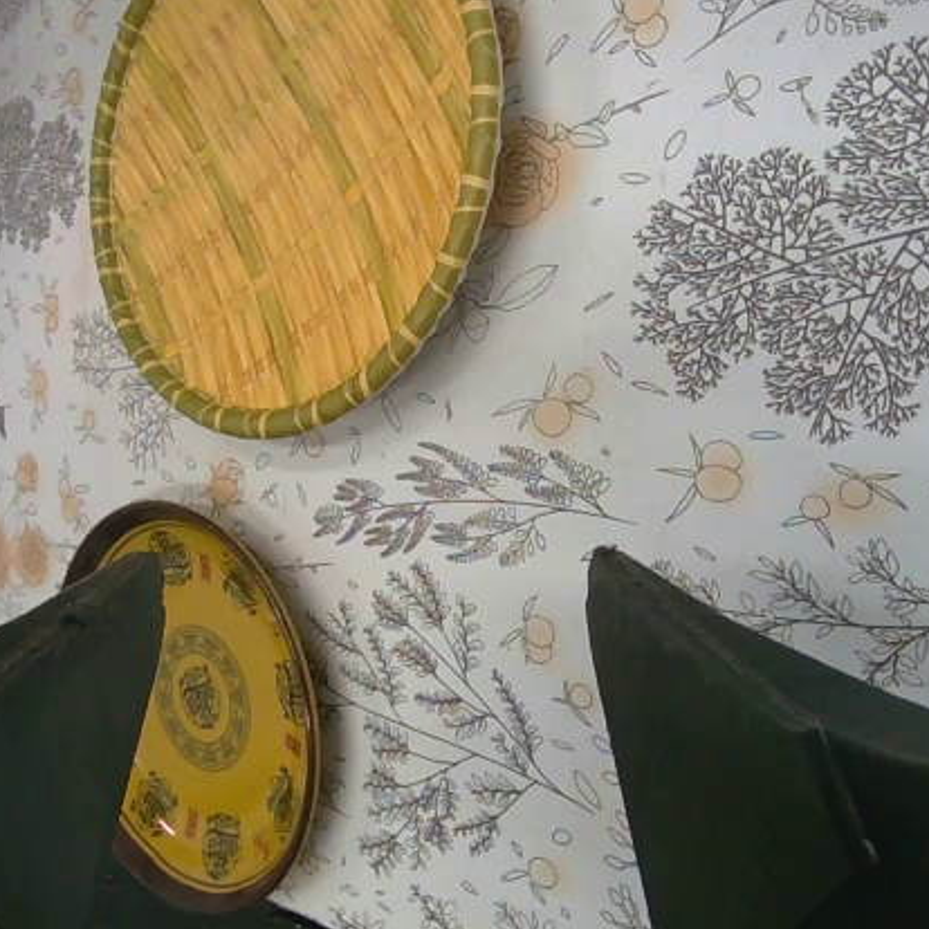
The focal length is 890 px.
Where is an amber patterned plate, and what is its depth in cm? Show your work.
Location: (218, 797)
Endpoints: (167, 504), (239, 906)
Span in pixels = √((239 − 167)² + (906 − 504)²) = 408 px
Actual span ≈ 14.3 cm
Depth = focal length × actual span ÷ span in pixels = 890 × 14.3 ÷ 408 = 31.2 cm
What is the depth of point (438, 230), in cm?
23.9
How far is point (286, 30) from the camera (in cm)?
28.0
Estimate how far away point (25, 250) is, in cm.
40.5
